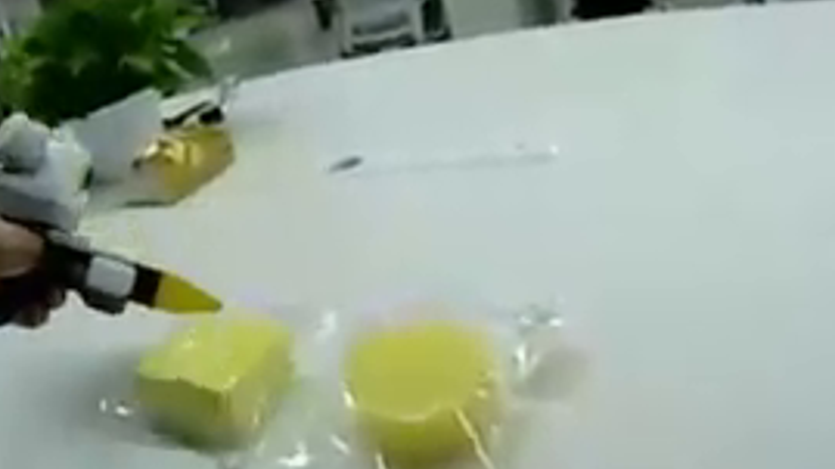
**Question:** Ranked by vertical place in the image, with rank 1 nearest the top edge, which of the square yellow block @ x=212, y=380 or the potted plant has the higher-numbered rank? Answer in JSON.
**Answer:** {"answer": "the square yellow block"}

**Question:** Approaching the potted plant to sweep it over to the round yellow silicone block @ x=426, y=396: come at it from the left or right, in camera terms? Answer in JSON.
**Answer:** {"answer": "left"}

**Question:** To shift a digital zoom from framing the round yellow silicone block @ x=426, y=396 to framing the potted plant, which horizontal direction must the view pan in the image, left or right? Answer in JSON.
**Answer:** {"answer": "left"}

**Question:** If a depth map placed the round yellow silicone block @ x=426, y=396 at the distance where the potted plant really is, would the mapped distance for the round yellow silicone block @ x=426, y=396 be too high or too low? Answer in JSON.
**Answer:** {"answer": "too high"}

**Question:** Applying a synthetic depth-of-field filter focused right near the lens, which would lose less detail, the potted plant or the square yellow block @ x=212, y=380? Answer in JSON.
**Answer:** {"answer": "the square yellow block"}

